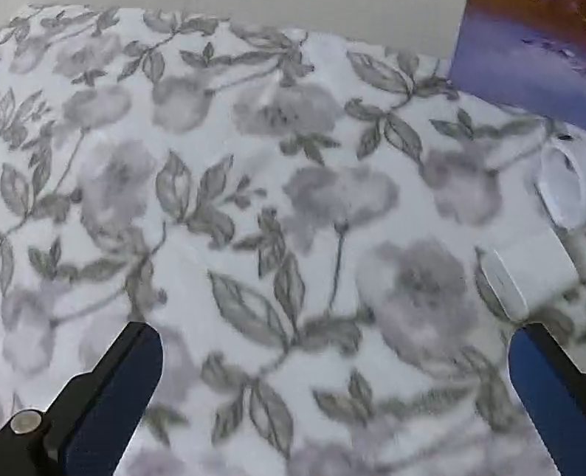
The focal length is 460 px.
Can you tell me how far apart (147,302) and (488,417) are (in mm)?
205

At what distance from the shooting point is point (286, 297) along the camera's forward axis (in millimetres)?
256

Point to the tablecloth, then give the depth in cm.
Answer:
[187,212], 28.5 cm

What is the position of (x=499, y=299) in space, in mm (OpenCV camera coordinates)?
(118, 37, 241)

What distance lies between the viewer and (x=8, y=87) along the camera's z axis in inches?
14.21

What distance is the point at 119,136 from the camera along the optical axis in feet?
1.040

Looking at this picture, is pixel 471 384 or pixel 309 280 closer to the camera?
pixel 471 384

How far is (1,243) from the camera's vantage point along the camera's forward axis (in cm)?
28.7

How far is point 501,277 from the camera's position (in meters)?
0.231

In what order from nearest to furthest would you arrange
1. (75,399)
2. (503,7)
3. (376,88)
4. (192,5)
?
(75,399), (503,7), (376,88), (192,5)

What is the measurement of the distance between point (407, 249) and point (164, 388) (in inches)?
6.37

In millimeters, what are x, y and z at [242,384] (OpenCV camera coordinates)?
(-28, 79, 237)

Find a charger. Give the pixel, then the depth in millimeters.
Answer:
(527, 279), 222 millimeters

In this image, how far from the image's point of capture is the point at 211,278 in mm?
265

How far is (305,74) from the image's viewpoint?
0.328 meters

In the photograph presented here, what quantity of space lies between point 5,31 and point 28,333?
0.369 metres

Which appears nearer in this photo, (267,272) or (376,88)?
(267,272)

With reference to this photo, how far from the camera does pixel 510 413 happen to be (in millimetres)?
215

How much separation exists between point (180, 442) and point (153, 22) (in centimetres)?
35.1
